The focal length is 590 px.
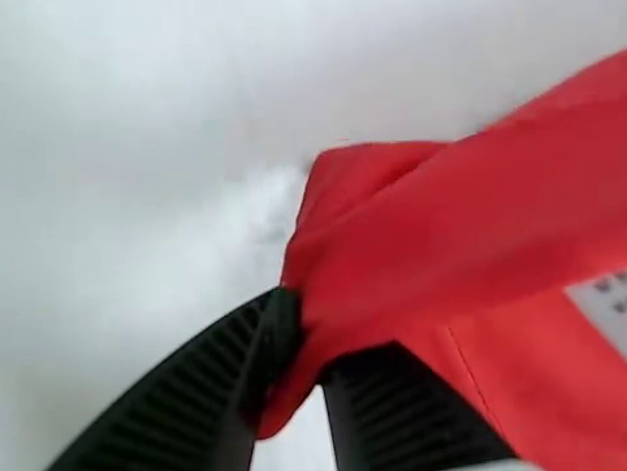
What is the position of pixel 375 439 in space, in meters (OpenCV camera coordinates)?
(0.009, 0.031, 0.090)

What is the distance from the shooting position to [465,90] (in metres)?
0.173

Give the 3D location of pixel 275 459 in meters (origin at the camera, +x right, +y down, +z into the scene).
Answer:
(-0.014, 0.083, 0.221)

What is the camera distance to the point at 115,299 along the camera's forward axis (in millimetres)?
207

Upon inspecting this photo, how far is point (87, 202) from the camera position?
0.197m

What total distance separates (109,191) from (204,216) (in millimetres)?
32

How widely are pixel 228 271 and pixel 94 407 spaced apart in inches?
3.03

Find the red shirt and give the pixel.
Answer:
(536, 237)

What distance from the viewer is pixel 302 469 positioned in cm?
22.1

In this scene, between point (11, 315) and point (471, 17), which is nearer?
point (471, 17)

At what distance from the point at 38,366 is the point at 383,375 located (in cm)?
16.2

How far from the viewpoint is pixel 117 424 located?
91 mm

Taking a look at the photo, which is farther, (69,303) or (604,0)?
(69,303)

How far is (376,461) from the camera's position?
0.280 feet

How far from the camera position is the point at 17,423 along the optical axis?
0.228 m

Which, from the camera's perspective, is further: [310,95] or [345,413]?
[310,95]

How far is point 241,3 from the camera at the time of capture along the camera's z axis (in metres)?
0.173

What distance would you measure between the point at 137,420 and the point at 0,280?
144 millimetres
